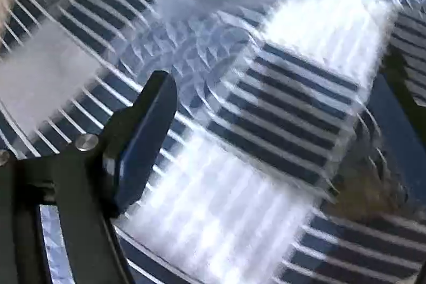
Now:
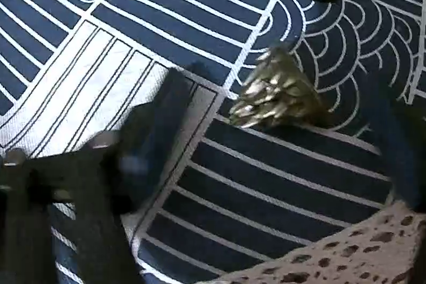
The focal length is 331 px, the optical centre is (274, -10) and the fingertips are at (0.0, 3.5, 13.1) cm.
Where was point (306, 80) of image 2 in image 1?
[378, 180]
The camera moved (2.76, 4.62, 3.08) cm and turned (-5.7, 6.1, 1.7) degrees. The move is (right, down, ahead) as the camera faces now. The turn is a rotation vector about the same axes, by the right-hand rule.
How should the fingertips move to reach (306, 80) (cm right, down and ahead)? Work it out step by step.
In image 1: (378, 180)
Lens distortion: too large to triangulate
Depth ≈ 11.4 cm
Right of the camera = (x − centre x) × depth ÷ focal length = (306 − 274) × 11.4 ÷ 331 = 1.1 cm
Down from the camera = (y − centre y) × depth ÷ focal length = (80 − (-10)) × 11.4 ÷ 331 = 3.1 cm
Offset = (right, down, depth) − fingertips = (1.1, 3.1, 11.4) − (0.0, 3.5, 13.1) = (1.1, -0.4, -1.7) cm
Between the fingers? yes
